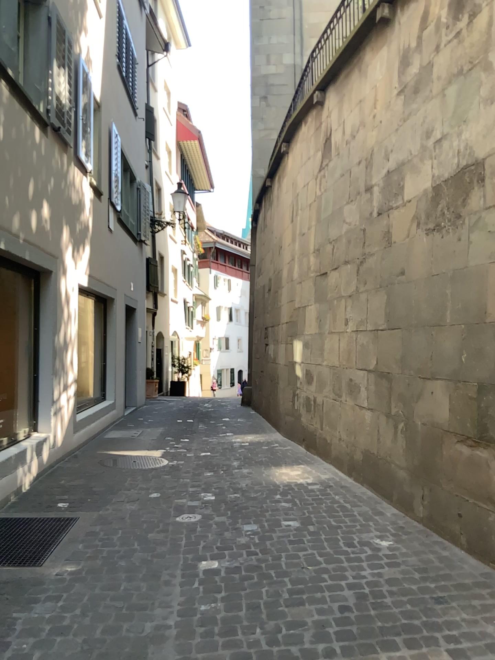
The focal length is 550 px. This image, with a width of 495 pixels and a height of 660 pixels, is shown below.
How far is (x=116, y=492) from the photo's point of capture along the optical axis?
15.4ft

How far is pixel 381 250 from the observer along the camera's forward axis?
4668mm

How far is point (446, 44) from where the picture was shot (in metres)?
3.72

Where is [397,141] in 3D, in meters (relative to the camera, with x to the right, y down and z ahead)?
(1.20, -1.51, 4.44)

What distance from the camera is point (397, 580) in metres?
2.90

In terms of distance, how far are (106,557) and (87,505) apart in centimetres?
109

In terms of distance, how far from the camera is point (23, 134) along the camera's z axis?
4.84 metres

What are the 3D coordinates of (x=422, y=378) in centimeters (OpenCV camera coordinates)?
(123, 36, 386)

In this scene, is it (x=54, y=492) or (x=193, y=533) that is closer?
(x=193, y=533)

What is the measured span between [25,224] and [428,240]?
11.1 feet

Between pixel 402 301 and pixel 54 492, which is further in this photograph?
pixel 54 492

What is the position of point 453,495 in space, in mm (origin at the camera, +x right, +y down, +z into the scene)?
(1270, 1033, 3398)

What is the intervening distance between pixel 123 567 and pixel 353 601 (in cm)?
133

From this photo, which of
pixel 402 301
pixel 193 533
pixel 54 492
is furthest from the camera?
pixel 54 492

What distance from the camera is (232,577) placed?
3.01 metres

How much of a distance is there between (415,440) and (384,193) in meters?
2.08

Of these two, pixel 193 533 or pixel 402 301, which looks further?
pixel 402 301

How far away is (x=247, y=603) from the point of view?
8.90 ft

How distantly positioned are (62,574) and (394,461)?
98.2 inches

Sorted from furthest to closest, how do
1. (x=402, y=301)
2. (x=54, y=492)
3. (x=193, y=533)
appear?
(x=54, y=492) → (x=402, y=301) → (x=193, y=533)

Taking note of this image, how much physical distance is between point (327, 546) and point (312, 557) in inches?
7.5

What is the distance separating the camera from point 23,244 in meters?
4.76

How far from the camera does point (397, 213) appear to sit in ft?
14.3
